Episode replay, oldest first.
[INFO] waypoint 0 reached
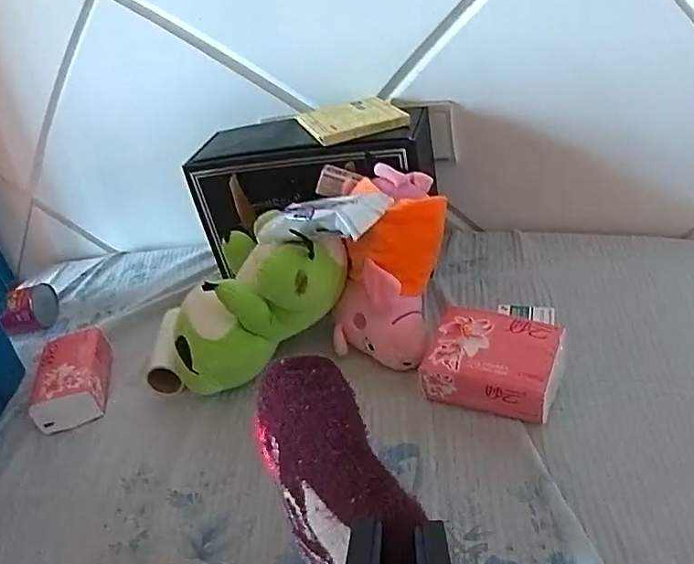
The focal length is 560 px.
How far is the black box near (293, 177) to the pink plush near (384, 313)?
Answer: 7.9 inches
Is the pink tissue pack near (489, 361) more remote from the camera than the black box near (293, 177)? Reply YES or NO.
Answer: NO
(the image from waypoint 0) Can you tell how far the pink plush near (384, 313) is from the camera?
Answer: 21.3 inches
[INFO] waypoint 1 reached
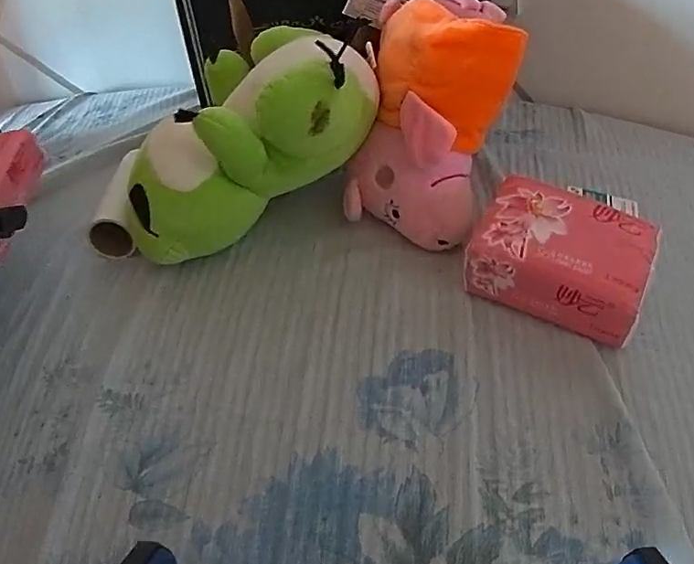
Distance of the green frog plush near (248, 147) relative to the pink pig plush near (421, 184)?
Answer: 4.8 inches
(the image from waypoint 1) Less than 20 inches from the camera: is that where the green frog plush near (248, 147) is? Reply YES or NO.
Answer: YES
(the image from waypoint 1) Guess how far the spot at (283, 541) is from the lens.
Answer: 11.1 inches
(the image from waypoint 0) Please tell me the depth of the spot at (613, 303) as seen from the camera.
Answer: 23.2 inches
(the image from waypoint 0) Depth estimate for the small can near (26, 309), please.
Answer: 29.6 inches
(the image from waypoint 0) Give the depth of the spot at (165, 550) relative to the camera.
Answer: 17.4 inches
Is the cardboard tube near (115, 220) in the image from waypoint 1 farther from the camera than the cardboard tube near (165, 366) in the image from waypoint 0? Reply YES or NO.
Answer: NO
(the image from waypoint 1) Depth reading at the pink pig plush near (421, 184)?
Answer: 15.5 inches
